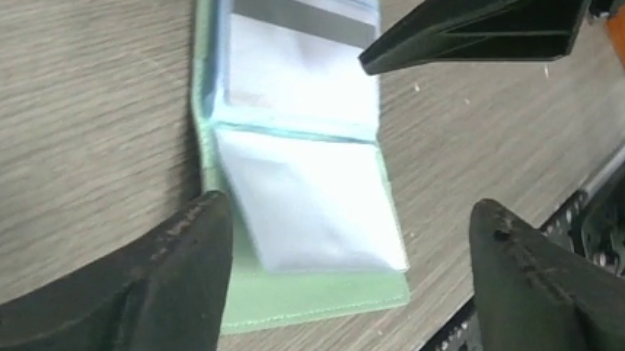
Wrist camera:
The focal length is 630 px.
Operator: How far in front of the end effector tip, along its axis, is the pale green folding card holder located at (274, 300)? Reply in plain English.
Robot: Along the tool axis, the pale green folding card holder located at (274, 300) sits beyond the tool tip by 2.0 centimeters.
Operator: Find the left/right offset of the pale green folding card holder located at (274, 300) relative to the tips of the gripper. Reply in plain English.
Robot: The off-center distance of the pale green folding card holder located at (274, 300) from the gripper centerline is 2.9 centimeters to the left.
